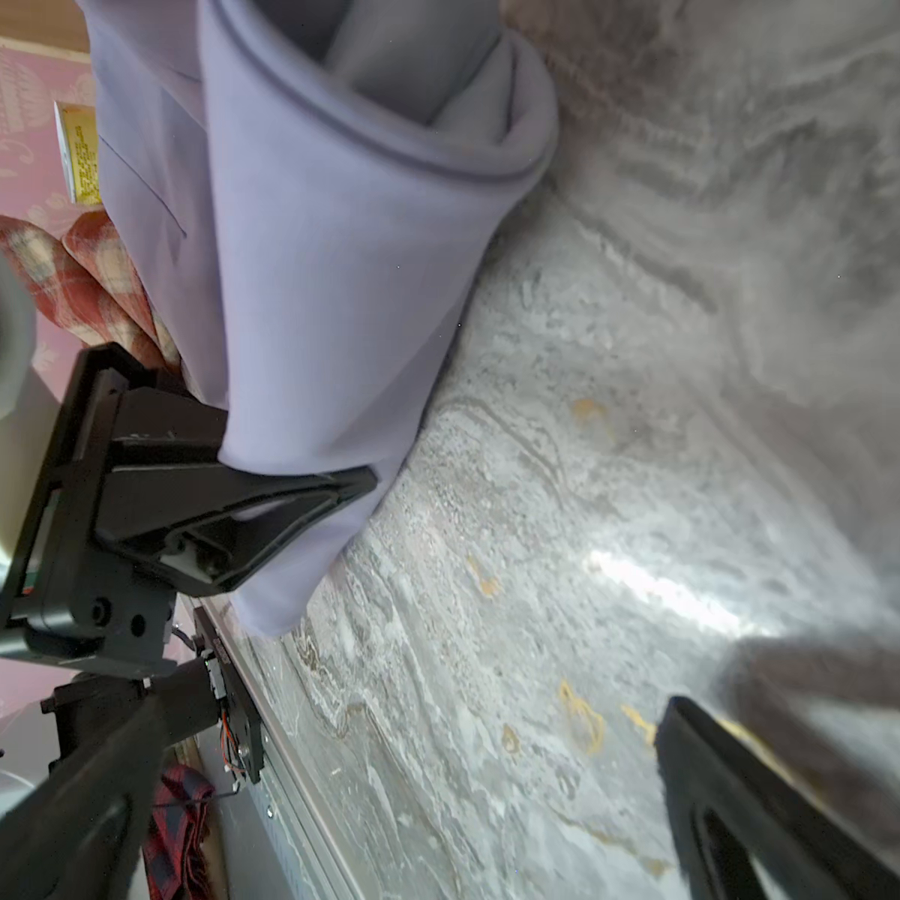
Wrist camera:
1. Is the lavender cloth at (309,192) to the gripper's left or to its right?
I'm going with left.
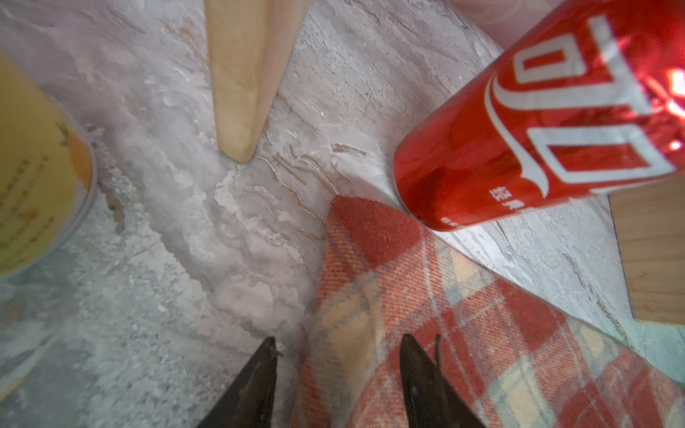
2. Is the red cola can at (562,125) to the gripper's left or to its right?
I'm going with right.
